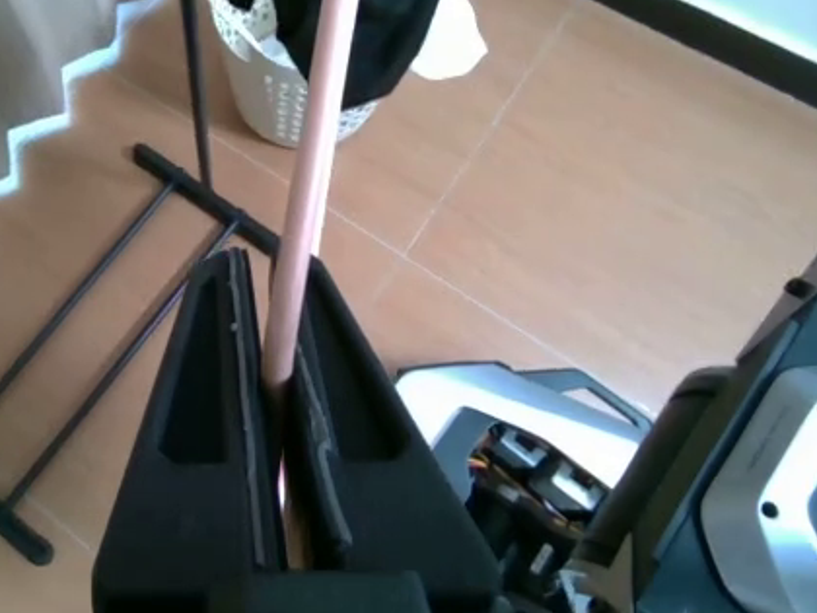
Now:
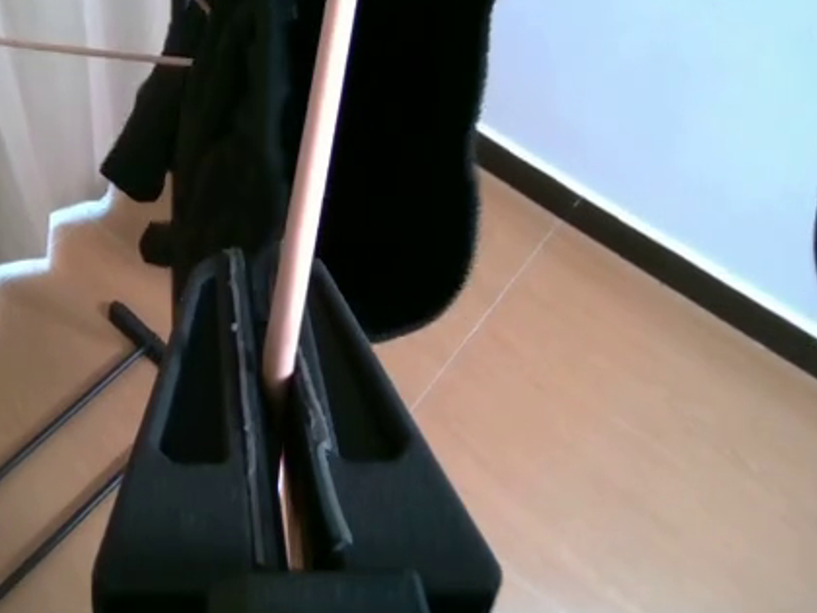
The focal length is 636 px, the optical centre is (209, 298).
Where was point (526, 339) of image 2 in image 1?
[546, 125]
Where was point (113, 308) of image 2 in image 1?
[137, 150]
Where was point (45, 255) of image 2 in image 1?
[64, 110]
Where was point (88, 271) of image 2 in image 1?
[107, 118]
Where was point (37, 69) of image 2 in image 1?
out of view
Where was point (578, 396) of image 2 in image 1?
[599, 174]
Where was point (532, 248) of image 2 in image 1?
[550, 29]
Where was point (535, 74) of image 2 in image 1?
out of view
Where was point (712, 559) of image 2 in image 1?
[726, 307]
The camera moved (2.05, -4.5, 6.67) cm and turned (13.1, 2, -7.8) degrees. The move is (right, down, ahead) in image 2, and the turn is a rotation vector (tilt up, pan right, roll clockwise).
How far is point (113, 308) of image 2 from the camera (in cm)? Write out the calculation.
In image 1: (137, 150)
Lens distortion: small
Without the rotation = (137, 150) rotated by (-13.1, -2, 7.8) degrees = (127, 288)
Shift in y = 288 - 308 = -20 px
Pixels from centre = 288 - 298 = -10 px
Depth = (focal length * move down - pixels from centre * move ahead) / shift = (636 * (-4.5) - (-10) * 6.67) / (-20) = (-2862 - (-66.7)) / (-20) = -2795.3 / (-20) = 139.8 cm
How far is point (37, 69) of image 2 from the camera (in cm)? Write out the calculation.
In image 1: out of view, so can't triangulate
Depth: about 114.6 cm
